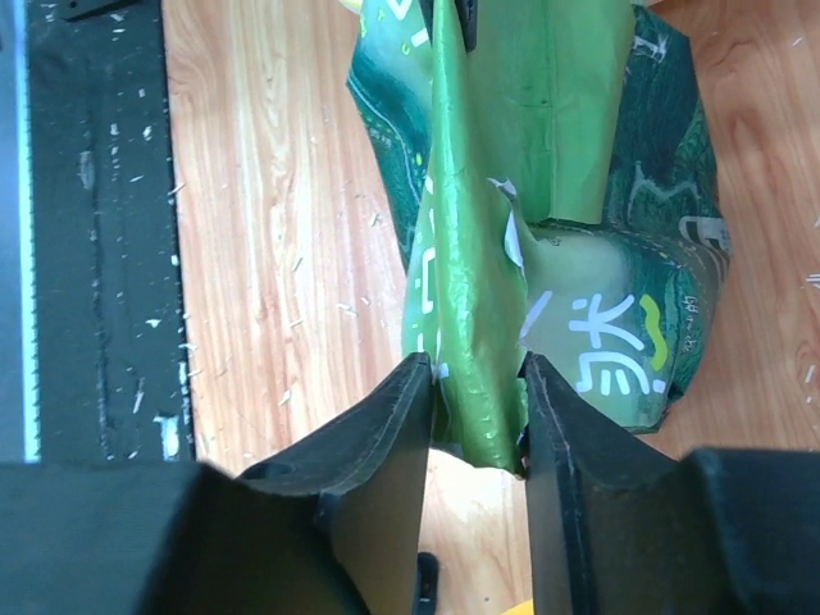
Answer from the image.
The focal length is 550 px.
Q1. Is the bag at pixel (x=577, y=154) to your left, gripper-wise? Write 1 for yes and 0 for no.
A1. 0

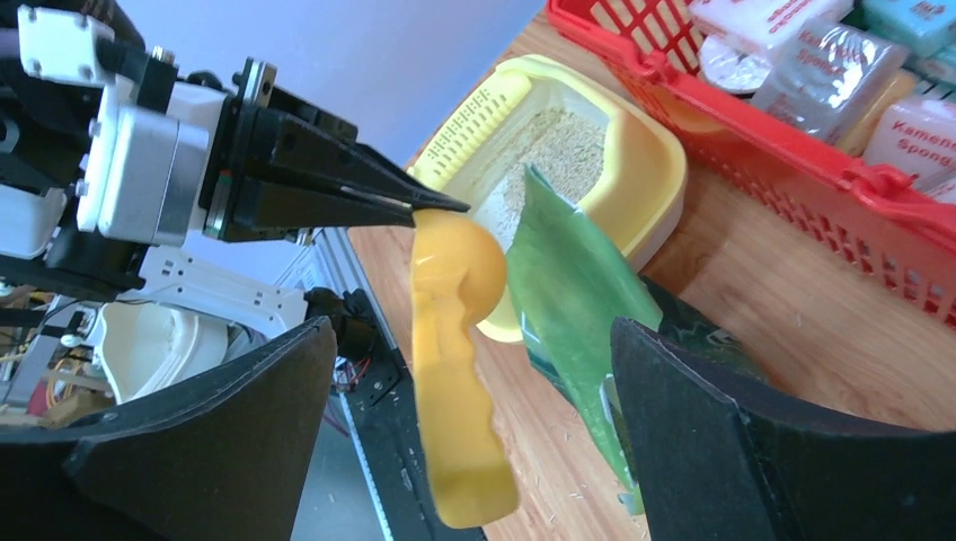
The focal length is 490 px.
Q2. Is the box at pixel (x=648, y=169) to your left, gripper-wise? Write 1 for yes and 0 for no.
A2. 0

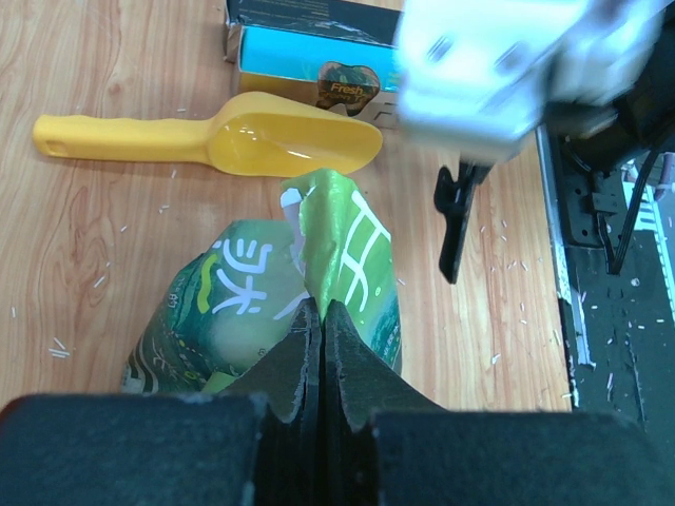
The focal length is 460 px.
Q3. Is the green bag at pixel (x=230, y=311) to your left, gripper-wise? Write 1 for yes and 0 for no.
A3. 1

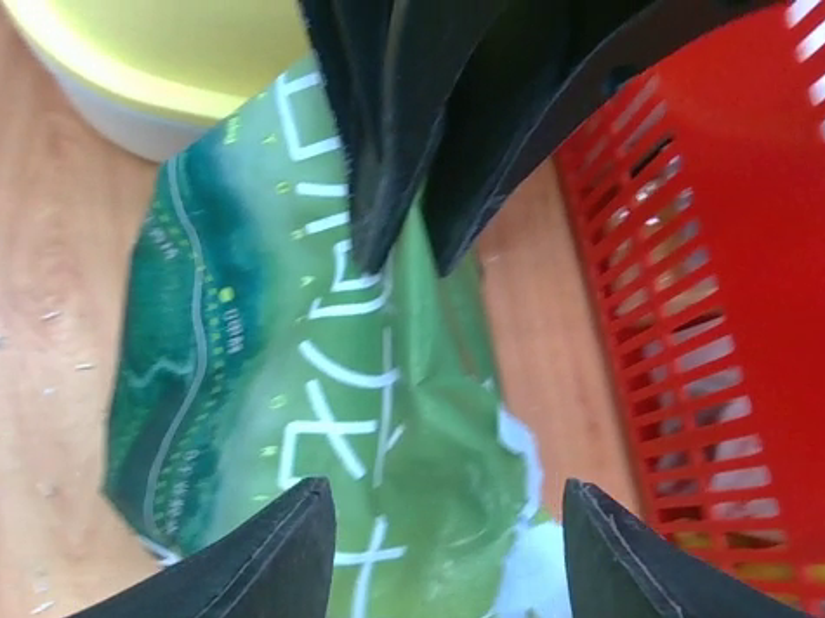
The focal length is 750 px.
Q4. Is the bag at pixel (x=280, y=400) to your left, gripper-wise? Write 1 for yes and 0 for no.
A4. 1

